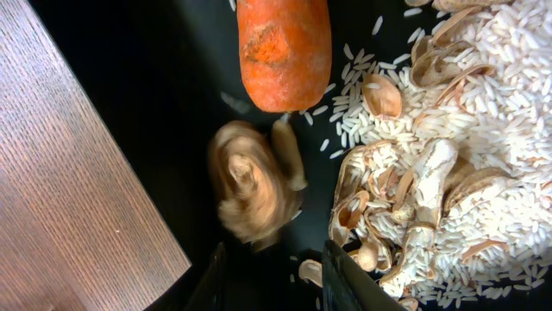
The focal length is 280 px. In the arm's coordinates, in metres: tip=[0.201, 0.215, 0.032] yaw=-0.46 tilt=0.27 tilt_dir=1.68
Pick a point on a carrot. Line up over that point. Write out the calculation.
Carrot: at (282, 25)
Going straight down, the gripper lands at: (282, 223)
Gap right in the image ≈ 0.000 m
Gap up in the image ≈ 0.074 m
Image right, in the arm's axes = (cos(yaw), sin(yaw)) = (cos(-0.46), sin(-0.46)) = (0.896, -0.444)
Image up, in the arm's axes = (-sin(yaw), cos(yaw)) = (0.444, 0.896)
Move = gap right × image right + gap up × image up = 0.000 × (0.896, -0.444) + 0.074 × (0.444, 0.896) = (0.033, 0.066) m
Target = tip + move = (0.201, 0.215) + (0.033, 0.066) = (0.234, 0.281) m
Length of the move = √(0.033² + 0.066²) = 0.074 m
Lined up before the move (within 0.02 m)? 0.074 ≥ 0.02, so no
